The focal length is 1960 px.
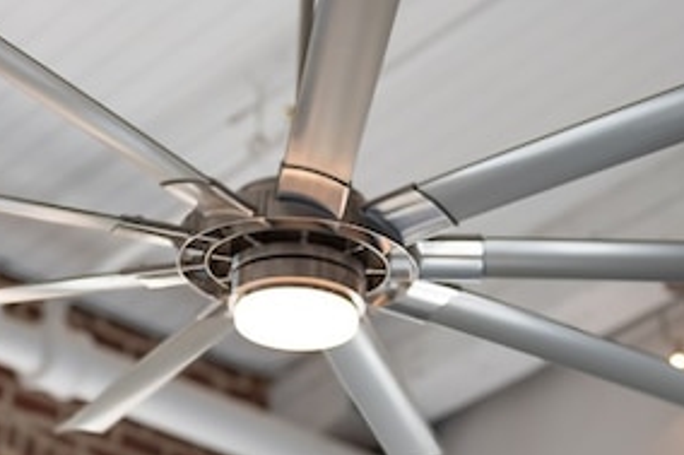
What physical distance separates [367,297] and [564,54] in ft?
5.77

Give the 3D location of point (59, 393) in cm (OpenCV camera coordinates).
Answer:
(-67, 39, 463)

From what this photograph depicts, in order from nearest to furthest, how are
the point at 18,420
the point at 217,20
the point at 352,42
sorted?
the point at 352,42 → the point at 217,20 → the point at 18,420

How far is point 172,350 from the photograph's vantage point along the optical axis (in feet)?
9.71

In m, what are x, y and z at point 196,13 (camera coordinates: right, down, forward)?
(-0.31, -0.46, 4.19)

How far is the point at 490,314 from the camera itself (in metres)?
2.87

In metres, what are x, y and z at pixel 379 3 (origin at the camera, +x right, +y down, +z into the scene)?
(0.04, -0.27, 2.38)

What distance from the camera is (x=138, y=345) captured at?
527cm

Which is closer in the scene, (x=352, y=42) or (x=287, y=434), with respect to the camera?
(x=352, y=42)

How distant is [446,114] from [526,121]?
19 cm

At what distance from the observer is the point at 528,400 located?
5.21 metres

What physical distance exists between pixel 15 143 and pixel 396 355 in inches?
49.7

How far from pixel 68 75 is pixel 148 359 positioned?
1.48 metres

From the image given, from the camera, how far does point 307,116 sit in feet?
7.99

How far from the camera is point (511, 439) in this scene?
521 cm

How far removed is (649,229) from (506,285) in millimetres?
468

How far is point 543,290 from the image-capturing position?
498cm

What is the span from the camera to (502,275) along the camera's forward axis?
9.18ft

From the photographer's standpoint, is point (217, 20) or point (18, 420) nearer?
point (217, 20)

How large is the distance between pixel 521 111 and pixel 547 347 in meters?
1.67

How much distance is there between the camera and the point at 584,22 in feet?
14.1

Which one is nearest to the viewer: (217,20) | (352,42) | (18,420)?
(352,42)

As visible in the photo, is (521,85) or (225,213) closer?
(225,213)
